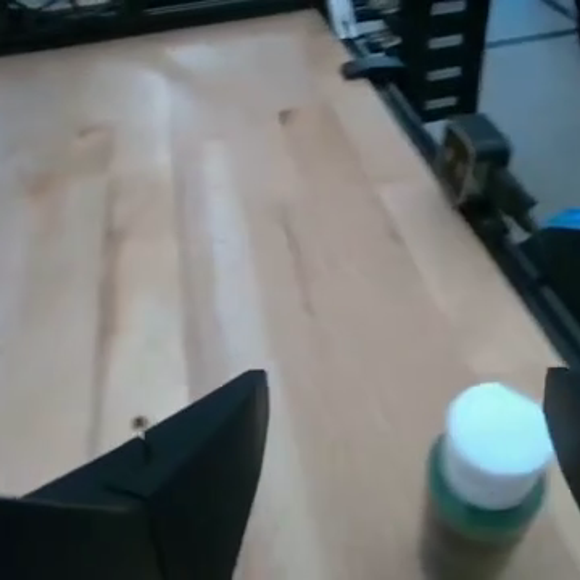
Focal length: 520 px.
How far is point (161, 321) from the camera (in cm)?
29.3
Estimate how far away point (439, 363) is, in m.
0.265
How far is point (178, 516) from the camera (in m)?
0.065
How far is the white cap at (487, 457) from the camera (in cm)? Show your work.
Physical size ≈ 3.0 cm
Opposite edges: (465, 499), (520, 395)
Size in pixels = sqrt((520 - 465)^2 + (499 - 395)^2) = 118 px
Distance = focal length * physical size / size in pixels = 520 * 3.0 / 118 = 13.2 cm
